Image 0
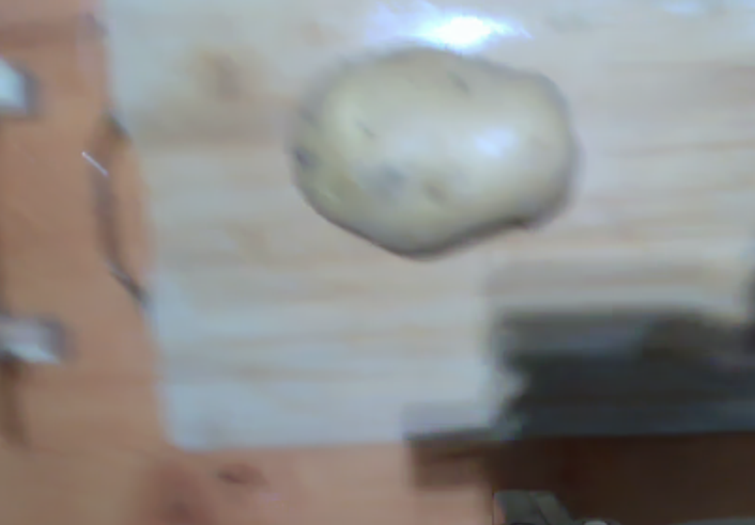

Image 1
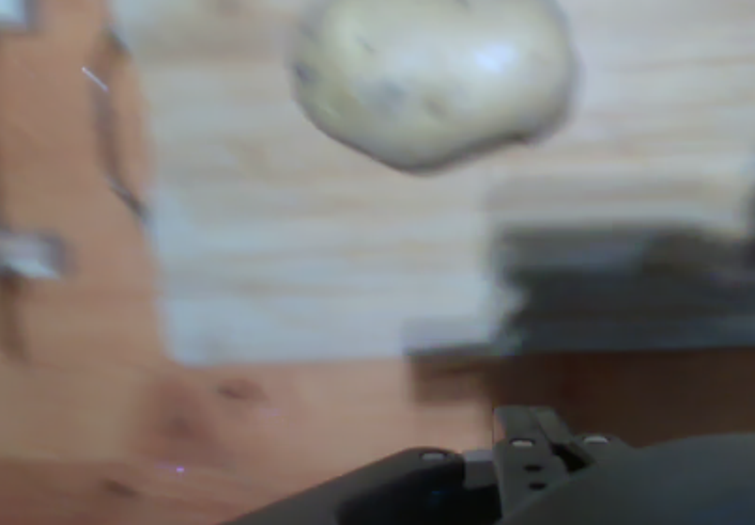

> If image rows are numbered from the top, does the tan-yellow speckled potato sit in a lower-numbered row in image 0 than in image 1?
no
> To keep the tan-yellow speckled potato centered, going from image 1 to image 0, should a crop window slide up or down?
down
